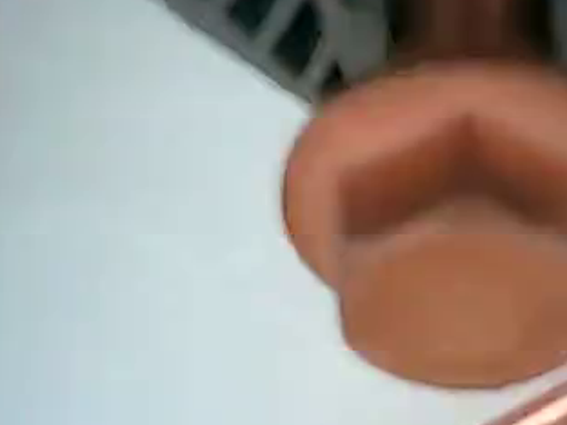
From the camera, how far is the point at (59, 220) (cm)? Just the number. 23.8
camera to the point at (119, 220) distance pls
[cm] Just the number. 24.0
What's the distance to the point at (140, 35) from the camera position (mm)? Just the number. 234
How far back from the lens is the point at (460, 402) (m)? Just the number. 0.265
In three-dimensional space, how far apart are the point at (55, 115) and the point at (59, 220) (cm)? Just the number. 3.0
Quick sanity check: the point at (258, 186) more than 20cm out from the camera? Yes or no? yes
